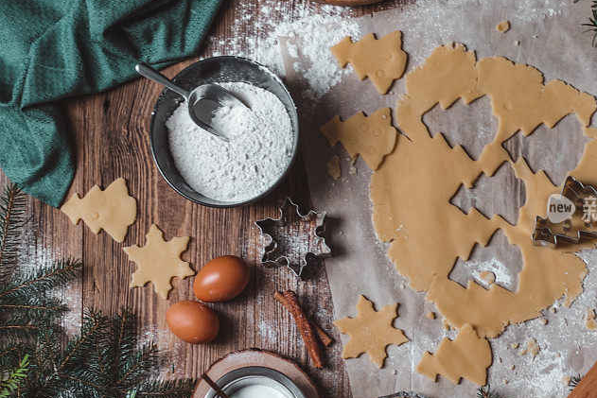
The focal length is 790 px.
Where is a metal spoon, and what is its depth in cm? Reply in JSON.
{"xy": [196, 98], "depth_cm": 75.9}
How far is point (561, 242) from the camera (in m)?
0.81
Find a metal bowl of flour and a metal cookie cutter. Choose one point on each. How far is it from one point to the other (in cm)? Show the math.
Metal bowl of flour: at (202, 77), depth ~ 78.4 cm
Metal cookie cutter: at (290, 245), depth ~ 81.0 cm
Difference across the image ~ 18.9 cm
Depth difference = 81.0 - 78.4 = 2.6 cm
Total distance = sqrt(difference across the image**2 + depth difference**2) = sqrt(18.9**2 + 2.6**2) = 19.1 cm
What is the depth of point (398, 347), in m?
0.81
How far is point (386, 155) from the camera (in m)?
0.81
